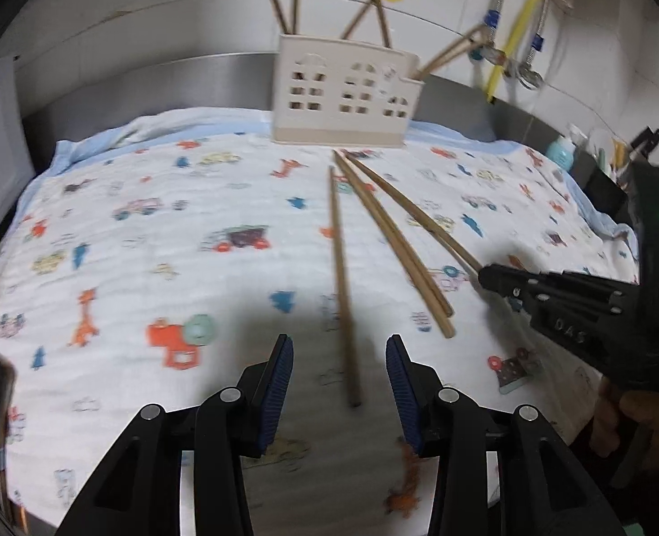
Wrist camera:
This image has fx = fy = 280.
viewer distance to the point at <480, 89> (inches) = 17.5
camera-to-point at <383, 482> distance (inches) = 4.1
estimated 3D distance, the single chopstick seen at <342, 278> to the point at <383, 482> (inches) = 5.2
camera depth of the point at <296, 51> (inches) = 9.3
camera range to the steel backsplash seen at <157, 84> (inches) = 11.1
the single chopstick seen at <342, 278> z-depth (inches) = 7.5
